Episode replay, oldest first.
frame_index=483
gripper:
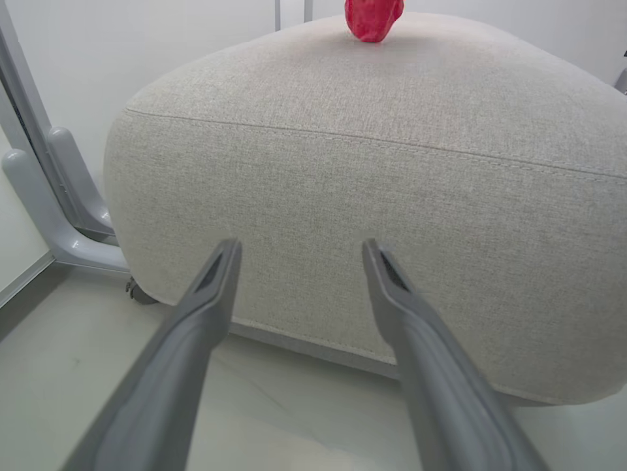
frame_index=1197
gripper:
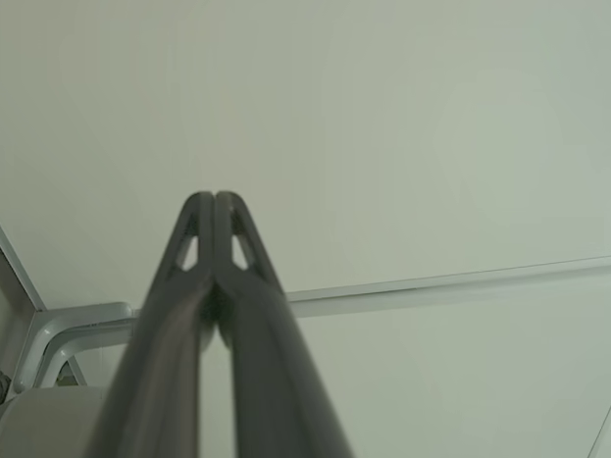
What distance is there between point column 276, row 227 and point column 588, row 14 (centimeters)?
51.6 cm
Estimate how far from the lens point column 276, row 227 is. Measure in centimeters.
80.4 cm
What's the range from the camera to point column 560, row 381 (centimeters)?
117.4 cm
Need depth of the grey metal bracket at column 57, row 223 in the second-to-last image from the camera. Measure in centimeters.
49.3 cm
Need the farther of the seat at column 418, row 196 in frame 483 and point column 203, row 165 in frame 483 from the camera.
point column 203, row 165 in frame 483
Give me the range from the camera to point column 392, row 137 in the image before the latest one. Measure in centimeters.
22.8 cm
